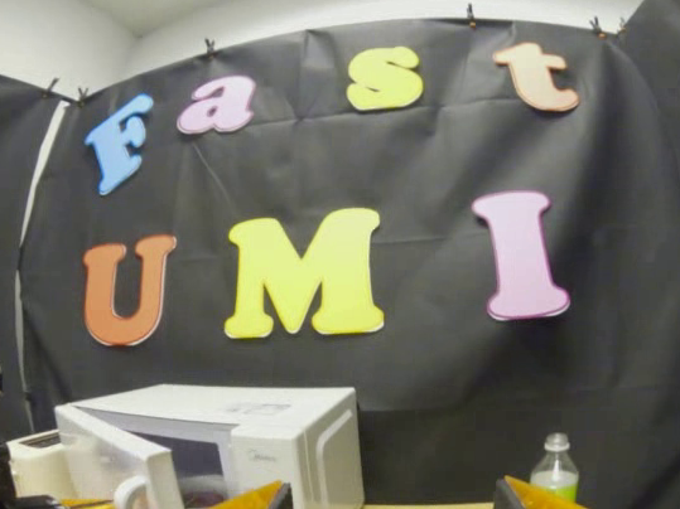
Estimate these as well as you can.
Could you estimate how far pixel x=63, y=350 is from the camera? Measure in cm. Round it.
81
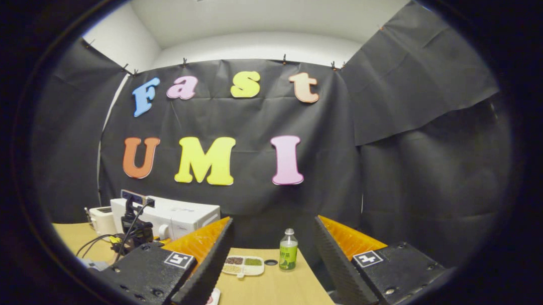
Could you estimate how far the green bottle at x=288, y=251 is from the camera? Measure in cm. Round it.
42
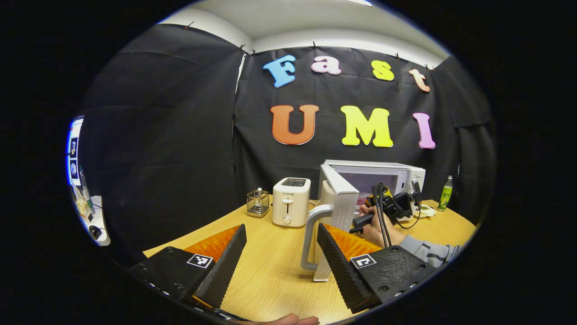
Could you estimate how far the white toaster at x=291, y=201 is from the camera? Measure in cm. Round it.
43
